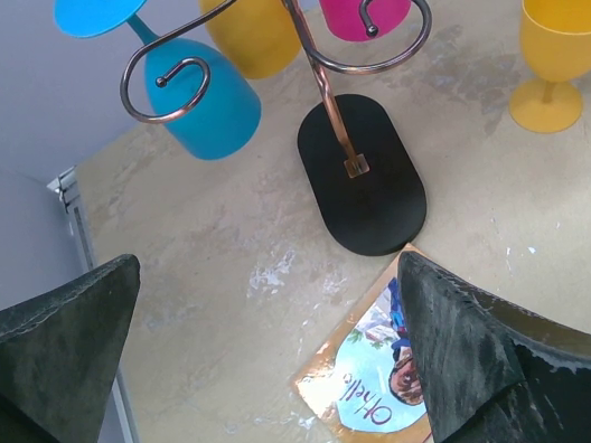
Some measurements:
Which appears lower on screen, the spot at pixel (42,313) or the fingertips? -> the spot at pixel (42,313)
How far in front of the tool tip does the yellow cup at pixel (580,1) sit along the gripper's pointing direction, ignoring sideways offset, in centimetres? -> 31.0 centimetres
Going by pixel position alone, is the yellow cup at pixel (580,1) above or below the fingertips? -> above
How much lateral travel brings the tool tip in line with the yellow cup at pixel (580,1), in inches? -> right by 10.9 inches
